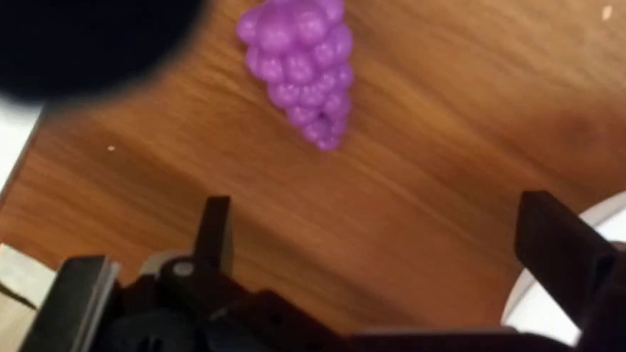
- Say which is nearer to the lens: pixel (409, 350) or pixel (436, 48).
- pixel (409, 350)
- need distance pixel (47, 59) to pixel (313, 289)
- 16.8 centimetres
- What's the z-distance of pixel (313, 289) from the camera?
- 27.1 centimetres
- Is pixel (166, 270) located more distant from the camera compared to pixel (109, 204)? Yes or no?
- no
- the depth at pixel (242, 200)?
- 25.5 centimetres
